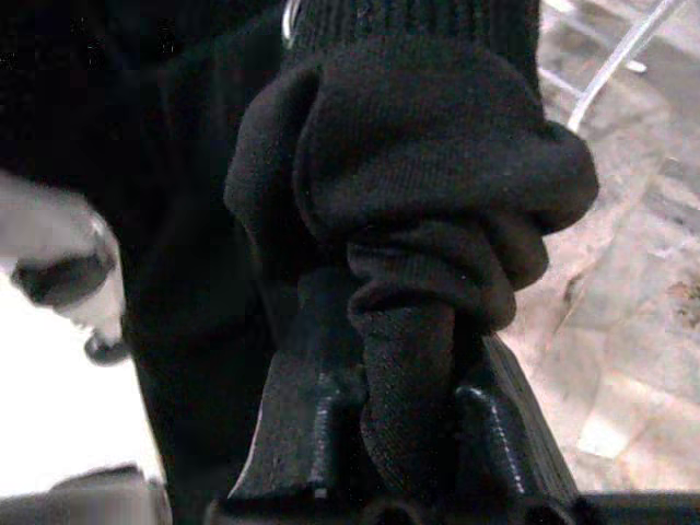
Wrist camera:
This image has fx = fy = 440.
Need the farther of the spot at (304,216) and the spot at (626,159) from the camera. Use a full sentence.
In terms of distance to the camera, between the spot at (304,216) and the spot at (626,159) the larger belongs to the spot at (626,159).

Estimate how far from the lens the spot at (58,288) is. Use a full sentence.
The distance from the camera to the spot at (58,288) is 0.418 m.

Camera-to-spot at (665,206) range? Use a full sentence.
The camera is separated from the spot at (665,206) by 1.027 m.

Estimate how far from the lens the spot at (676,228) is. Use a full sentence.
The spot at (676,228) appears at a camera distance of 1.006 m.

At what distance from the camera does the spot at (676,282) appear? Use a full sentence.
From the viewpoint of this photo, the spot at (676,282) is 0.948 m away.

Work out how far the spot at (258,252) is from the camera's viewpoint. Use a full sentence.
The estimated depth of the spot at (258,252) from the camera is 0.075 m.

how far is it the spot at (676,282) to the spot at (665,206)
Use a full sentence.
A string stretched from the spot at (676,282) to the spot at (665,206) would measure 0.193 m.

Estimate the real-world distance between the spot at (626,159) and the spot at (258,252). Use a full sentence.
The spot at (258,252) lies at a distance from the spot at (626,159) of about 1.232 m.

